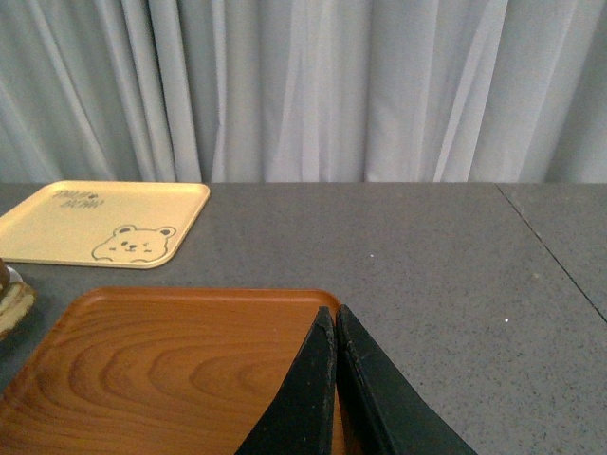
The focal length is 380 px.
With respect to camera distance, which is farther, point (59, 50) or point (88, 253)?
point (59, 50)

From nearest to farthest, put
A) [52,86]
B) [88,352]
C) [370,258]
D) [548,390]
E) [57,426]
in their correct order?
1. [57,426]
2. [548,390]
3. [88,352]
4. [370,258]
5. [52,86]

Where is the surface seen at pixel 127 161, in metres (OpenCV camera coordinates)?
(-0.331, -0.133, 0.707)

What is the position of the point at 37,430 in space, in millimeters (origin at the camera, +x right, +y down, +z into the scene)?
(-223, 167, 314)

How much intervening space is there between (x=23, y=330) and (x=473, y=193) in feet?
2.191

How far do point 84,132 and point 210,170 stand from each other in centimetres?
22.1

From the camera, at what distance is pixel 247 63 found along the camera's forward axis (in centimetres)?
59.2

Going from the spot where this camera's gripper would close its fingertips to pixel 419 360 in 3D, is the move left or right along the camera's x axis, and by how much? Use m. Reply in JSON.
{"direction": "right", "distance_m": 0.106}

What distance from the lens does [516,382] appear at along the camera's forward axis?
1.144 feet

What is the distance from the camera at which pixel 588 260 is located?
0.499 m

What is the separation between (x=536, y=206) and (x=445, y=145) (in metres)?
0.178

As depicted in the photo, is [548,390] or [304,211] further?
[304,211]

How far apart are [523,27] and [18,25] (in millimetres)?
748

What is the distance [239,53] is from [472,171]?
0.439m

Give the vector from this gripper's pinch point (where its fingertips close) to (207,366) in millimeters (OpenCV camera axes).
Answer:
(-101, 107, 263)

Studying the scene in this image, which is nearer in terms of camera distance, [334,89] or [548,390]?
[548,390]

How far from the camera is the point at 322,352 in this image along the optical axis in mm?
79

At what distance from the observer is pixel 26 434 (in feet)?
1.023

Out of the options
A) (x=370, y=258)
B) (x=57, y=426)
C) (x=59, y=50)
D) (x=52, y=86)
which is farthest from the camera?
(x=52, y=86)

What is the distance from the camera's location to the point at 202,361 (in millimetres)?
369

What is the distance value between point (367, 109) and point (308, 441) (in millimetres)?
621

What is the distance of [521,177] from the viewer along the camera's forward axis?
0.683 m

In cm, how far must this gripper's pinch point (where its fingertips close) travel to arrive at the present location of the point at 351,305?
34.0

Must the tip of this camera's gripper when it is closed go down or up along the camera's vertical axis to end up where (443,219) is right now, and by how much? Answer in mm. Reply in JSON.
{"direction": "up", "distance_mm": 42}

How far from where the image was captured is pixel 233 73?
59.7 cm

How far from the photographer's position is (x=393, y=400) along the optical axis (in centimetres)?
6.6

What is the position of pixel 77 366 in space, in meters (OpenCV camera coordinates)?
(-0.222, 0.132, 0.366)
